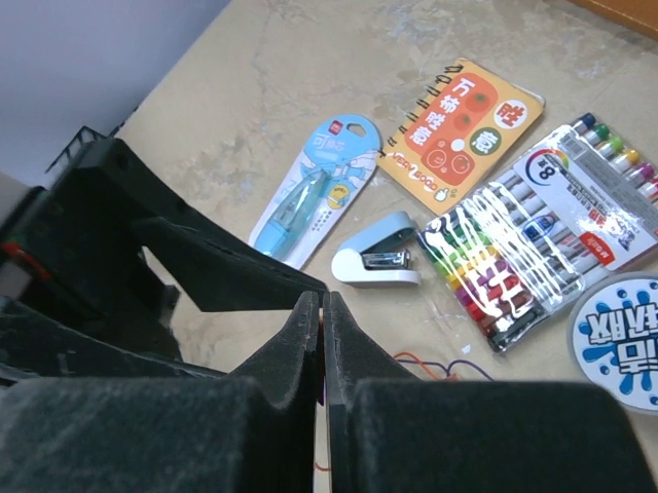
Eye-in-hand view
Q: Which one is closer up, the spot at (x=646, y=199) or the spot at (x=570, y=97)?
A: The spot at (x=646, y=199)
Q: How long would a straight line from the spot at (x=646, y=199) to the spot at (x=458, y=121) be?
A: 13.4cm
Q: How far is the spot at (x=458, y=121) from me, looking through this camera?
A: 33.6cm
Q: Does the spot at (x=196, y=73) sit beyond the 26cm mark from the camera? True or false?
A: True
Q: Which is further off, the spot at (x=328, y=158) or the spot at (x=215, y=71)?
A: The spot at (x=215, y=71)
Q: How far into the scene is the spot at (x=120, y=80), counting from the camera?
A: 59.5cm
